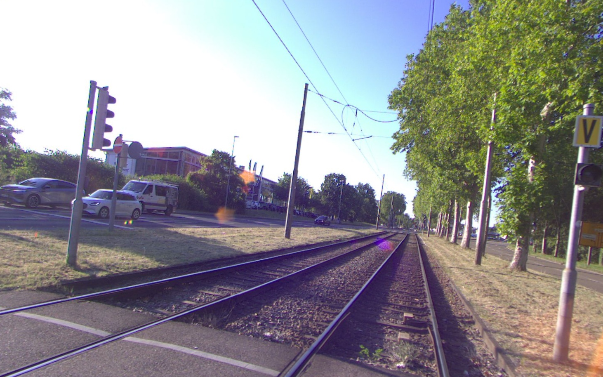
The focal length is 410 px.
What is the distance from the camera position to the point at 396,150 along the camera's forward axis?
133ft

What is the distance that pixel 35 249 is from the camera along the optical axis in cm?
881

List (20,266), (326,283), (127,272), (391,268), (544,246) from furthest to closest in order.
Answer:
(544,246)
(391,268)
(326,283)
(127,272)
(20,266)

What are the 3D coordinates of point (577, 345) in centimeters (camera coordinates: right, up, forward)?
(436, -239, 632)

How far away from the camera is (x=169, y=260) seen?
9.88m

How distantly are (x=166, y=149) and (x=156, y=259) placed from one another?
222ft

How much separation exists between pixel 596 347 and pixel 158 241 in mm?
12250

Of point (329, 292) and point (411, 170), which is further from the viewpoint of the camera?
point (411, 170)

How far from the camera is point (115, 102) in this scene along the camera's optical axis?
7.95 meters

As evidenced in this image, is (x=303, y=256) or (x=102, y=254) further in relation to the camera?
(x=303, y=256)

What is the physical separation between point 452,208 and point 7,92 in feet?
165

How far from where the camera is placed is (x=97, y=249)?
9.79 metres

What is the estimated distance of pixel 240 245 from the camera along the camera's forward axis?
15919 mm

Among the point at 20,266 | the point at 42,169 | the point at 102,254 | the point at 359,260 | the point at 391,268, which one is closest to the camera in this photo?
the point at 20,266

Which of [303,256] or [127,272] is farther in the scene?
[303,256]

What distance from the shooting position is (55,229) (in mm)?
14743

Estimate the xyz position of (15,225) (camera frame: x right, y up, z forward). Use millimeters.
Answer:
(-10292, -1263, 14445)

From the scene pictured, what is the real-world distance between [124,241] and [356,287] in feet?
24.1

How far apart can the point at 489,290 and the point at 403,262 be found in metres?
8.70

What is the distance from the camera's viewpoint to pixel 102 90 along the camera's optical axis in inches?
306

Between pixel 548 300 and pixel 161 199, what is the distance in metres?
27.6

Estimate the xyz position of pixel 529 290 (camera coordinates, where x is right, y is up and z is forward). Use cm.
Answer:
(698, -303, 1235)

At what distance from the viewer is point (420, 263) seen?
19802 millimetres
